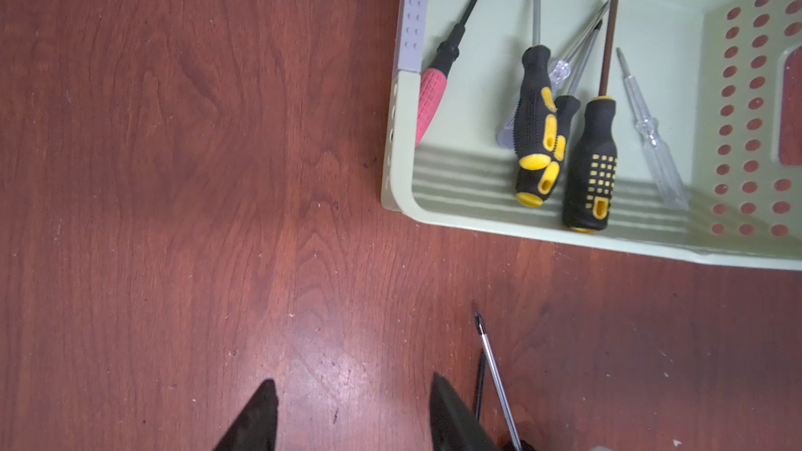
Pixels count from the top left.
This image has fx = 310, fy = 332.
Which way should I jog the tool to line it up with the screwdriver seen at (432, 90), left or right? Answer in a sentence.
To bring the tool in line with the screwdriver seen at (432, 90), nudge it right.
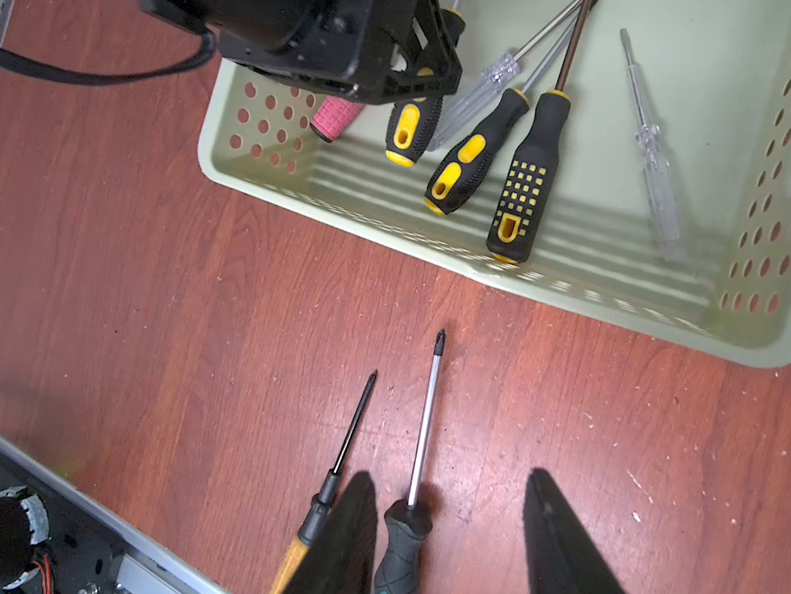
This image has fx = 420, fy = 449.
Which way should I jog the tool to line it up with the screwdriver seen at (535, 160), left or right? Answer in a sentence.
To bring the tool in line with the screwdriver seen at (535, 160), nudge it right.
